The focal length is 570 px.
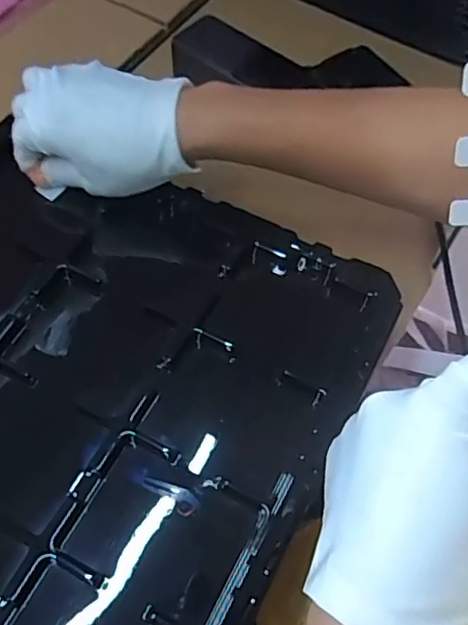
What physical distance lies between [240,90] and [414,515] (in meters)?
0.300

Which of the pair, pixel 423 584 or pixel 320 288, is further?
pixel 320 288

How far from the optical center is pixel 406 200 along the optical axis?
0.404 m

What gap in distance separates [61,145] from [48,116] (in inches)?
0.74

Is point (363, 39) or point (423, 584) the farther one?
point (363, 39)

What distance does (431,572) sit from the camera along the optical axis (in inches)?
7.64

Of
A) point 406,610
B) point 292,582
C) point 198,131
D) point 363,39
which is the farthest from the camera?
point 363,39

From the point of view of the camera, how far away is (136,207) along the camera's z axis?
428 mm

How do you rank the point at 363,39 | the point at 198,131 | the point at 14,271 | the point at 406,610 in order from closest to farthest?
the point at 406,610
the point at 198,131
the point at 14,271
the point at 363,39

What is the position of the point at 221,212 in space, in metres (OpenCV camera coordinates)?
(-0.010, -0.070, 0.430)

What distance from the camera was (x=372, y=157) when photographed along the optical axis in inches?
15.33

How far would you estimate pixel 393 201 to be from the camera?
0.408 m

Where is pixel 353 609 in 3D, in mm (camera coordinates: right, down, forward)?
(43, 109, 196)

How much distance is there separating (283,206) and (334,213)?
0.143 feet

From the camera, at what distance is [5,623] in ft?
0.919

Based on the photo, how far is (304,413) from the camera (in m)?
0.378

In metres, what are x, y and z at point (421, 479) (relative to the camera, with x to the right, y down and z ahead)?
(0.067, 0.062, 0.203)

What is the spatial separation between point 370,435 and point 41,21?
0.580 m

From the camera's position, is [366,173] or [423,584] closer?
[423,584]

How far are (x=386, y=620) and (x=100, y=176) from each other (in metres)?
0.331

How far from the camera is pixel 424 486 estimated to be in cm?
20.1

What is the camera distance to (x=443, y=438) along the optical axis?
0.666 ft

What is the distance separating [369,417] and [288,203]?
11.97 inches
